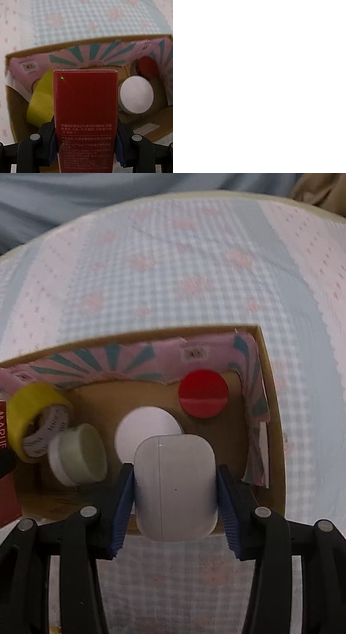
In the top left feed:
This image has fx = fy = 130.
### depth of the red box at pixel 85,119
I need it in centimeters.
8.6 cm.

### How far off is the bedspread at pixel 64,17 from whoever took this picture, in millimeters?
298 mm.

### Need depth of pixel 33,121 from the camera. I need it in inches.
6.5 in.

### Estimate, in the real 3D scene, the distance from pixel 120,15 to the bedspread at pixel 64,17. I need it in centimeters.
15.9 cm.

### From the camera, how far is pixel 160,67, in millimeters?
279 mm.

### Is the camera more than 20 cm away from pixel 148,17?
Yes.

